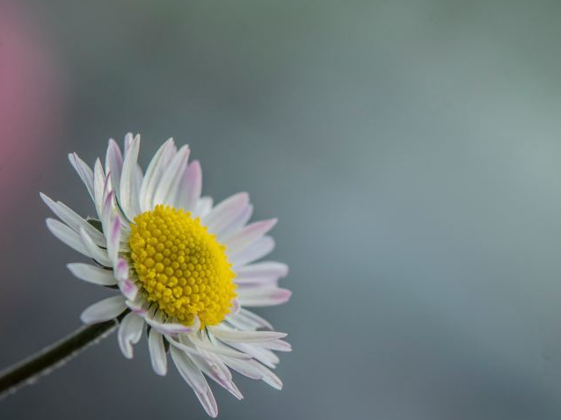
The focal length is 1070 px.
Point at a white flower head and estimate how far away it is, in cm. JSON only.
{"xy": [176, 268], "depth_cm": 6.8}
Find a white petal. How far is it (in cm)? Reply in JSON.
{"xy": [131, 181], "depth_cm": 7.1}
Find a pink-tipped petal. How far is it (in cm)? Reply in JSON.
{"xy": [263, 296], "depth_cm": 7.5}
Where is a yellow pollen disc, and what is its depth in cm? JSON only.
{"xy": [181, 266], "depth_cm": 6.8}
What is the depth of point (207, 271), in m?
0.069
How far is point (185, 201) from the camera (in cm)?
7.4
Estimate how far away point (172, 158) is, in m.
0.072
